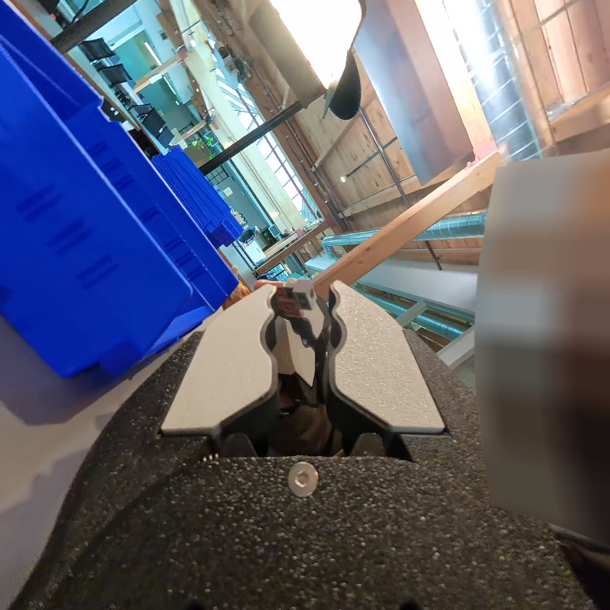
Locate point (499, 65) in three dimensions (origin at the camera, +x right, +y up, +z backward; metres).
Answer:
(1.070, 1.317, -1.408)

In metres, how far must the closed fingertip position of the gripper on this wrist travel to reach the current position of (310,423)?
0.29

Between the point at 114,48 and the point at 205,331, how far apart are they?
7.40m

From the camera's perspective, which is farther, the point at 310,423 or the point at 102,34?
the point at 102,34

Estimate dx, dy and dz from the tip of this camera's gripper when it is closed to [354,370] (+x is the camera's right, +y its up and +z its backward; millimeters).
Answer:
(16, -30, 66)

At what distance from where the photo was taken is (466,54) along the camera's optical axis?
147.2 centimetres

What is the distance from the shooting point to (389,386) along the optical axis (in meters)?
0.07

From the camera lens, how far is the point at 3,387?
13.2cm

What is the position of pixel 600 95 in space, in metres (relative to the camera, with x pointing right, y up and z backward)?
(1.789, 1.266, -1.549)

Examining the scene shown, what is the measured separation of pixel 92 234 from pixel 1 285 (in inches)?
2.50

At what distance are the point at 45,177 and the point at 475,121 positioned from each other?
2.64 m

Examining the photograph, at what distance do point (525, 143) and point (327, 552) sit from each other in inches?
87.38

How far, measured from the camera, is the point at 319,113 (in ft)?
15.12

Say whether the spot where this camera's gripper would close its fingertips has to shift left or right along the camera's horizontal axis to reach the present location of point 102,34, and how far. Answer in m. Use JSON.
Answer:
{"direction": "left", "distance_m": 3.622}

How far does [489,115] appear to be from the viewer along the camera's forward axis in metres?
1.56

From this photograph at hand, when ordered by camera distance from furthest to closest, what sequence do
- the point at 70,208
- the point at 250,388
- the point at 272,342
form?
the point at 70,208
the point at 272,342
the point at 250,388

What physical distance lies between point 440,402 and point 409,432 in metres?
0.01

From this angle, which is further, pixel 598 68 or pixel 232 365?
pixel 598 68

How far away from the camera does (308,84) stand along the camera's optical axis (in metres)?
0.65

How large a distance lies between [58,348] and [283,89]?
628.7 centimetres

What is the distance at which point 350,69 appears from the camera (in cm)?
128.4

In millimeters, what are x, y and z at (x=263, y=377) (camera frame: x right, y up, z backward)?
(-12, -22, -76)

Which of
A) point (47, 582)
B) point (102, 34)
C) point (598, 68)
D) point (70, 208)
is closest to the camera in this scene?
point (47, 582)

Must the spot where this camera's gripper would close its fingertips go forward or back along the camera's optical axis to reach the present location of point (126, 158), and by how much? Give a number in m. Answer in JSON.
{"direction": "forward", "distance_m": 0.176}

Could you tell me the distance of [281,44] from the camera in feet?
2.08

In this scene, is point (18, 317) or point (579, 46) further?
point (579, 46)

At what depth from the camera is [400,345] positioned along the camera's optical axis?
3.41 inches
